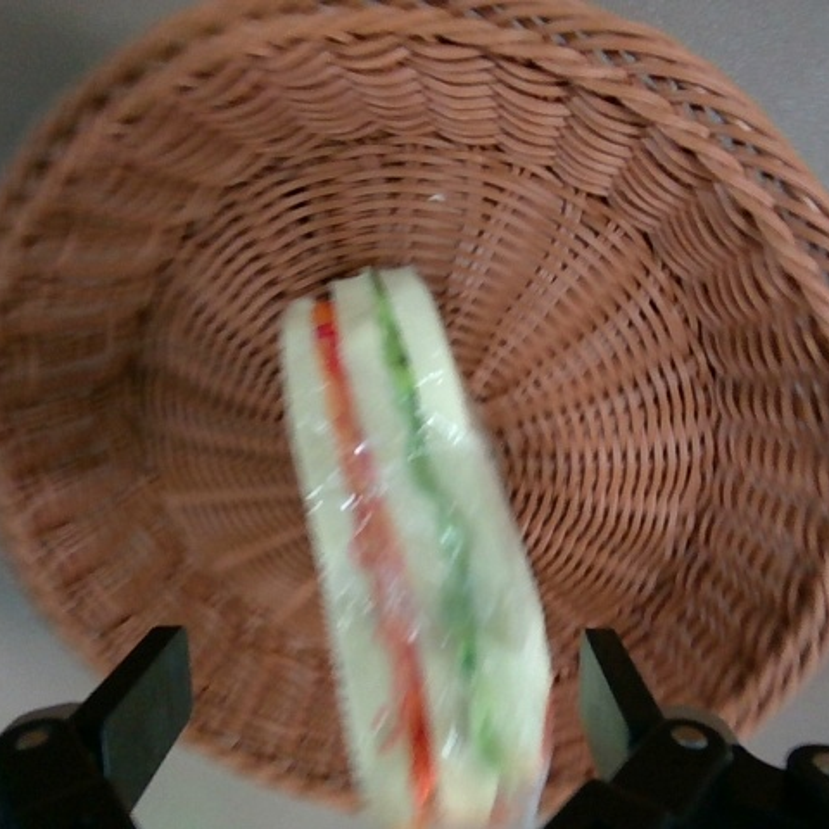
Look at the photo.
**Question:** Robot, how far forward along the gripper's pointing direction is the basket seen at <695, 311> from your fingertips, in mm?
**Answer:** 63 millimetres or so.

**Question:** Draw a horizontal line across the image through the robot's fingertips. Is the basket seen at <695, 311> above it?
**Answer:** Yes.

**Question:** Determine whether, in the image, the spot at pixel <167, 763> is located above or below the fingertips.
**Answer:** The spot at pixel <167, 763> appears below the fingertips in the image.

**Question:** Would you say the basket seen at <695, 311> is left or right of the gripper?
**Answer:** Right.

